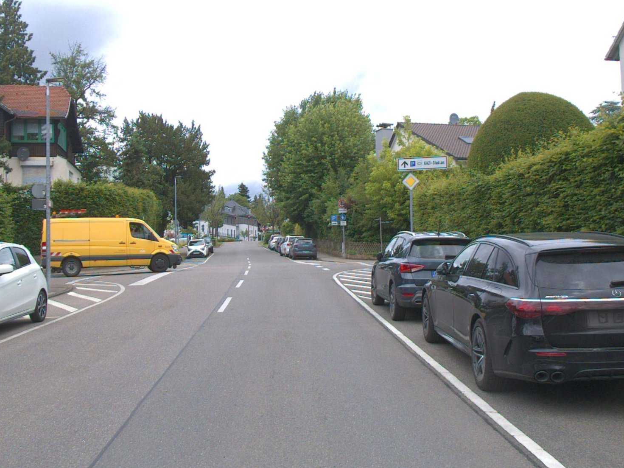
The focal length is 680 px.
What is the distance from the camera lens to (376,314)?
511 inches

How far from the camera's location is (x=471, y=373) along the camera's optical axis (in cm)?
774

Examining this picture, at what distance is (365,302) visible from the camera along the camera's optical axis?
15280 mm

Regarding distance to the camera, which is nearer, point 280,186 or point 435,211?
point 435,211

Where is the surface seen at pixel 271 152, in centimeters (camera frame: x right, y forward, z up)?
(-407, 6834, 773)

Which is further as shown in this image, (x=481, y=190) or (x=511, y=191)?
(x=481, y=190)

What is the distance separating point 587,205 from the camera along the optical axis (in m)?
11.9

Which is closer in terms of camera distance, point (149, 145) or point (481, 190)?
point (481, 190)

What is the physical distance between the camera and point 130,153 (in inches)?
2140

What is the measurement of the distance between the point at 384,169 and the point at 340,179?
15.2m

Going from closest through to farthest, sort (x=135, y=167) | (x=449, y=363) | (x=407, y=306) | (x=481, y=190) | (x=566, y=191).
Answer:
1. (x=449, y=363)
2. (x=407, y=306)
3. (x=566, y=191)
4. (x=481, y=190)
5. (x=135, y=167)

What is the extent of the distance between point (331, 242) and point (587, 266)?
165 ft

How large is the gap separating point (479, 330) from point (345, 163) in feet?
193

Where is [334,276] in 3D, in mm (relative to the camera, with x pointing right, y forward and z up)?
(781, 23578, -1390)

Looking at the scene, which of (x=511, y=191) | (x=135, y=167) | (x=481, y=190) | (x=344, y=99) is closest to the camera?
(x=511, y=191)

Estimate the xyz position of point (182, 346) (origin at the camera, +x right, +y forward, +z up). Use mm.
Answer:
(-1777, 9339, -1470)

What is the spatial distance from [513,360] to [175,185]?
173ft

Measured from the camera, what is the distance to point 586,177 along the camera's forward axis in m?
12.1

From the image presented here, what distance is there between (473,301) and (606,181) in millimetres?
5444

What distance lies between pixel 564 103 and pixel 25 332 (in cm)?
1369

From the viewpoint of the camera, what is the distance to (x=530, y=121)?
1791cm

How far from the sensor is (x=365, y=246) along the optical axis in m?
46.3

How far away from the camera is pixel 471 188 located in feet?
61.1
